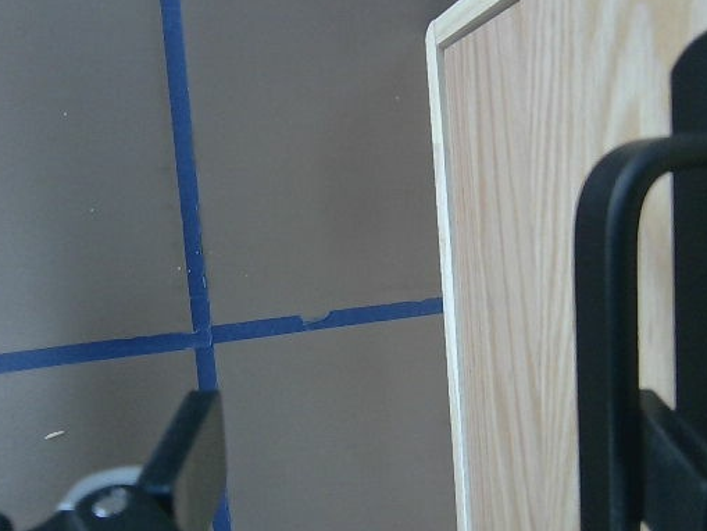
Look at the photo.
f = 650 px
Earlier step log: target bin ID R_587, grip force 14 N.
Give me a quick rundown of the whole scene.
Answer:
A dull grey-brown surface is marked with blue strips that cross on the left side. A light wood-grain panel with a pale raised edge takes up the right, with a thick black curved bar in front of it. Dark gripper parts poke in at the bottom left, and a few small specks are scattered on the surface.
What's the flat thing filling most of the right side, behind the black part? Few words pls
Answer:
a light wood-grain panel with a pale edge
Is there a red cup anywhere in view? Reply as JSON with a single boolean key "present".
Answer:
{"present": false}
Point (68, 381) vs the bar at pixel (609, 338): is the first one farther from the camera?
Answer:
Yes
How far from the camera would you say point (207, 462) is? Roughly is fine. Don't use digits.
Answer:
Thirteen centimetres
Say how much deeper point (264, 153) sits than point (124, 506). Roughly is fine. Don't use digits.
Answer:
Twenty-five centimetres
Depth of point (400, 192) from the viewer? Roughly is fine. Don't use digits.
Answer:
Thirty-seven centimetres
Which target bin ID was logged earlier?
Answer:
The target bin ID logged earlier was R_587.
